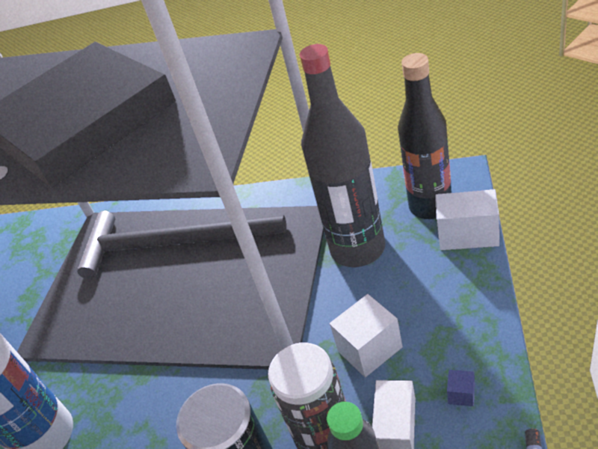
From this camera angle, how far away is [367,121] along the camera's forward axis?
2.114m

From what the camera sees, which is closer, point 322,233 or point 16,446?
point 16,446

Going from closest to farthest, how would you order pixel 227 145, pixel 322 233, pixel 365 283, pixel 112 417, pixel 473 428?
1. pixel 227 145
2. pixel 473 428
3. pixel 112 417
4. pixel 365 283
5. pixel 322 233

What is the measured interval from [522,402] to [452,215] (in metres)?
0.239

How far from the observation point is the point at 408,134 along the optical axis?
0.838 m

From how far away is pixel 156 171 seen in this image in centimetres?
64.6

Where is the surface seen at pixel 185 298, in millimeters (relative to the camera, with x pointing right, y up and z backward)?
(-150, -98, -913)

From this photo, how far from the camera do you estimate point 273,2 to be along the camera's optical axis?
2.473 ft

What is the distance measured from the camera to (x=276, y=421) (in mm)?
766

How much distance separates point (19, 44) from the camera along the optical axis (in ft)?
9.884

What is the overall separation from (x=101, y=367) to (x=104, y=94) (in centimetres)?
36.2

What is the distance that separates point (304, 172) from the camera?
2010 mm

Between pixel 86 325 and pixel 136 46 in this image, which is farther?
pixel 86 325

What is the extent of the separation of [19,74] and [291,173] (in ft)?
4.008

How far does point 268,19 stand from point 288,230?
1920mm

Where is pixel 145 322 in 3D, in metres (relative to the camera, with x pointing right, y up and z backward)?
(-0.200, -0.127, -0.899)

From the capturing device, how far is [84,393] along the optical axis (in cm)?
85.0
